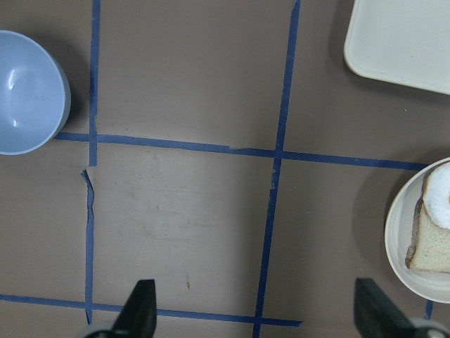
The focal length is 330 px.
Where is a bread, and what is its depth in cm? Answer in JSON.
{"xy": [429, 250], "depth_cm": 42.5}
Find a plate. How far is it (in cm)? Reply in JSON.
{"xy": [432, 285], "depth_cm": 44.0}
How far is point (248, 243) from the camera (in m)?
0.442
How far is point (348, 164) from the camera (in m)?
0.425
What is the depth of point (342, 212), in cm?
43.6
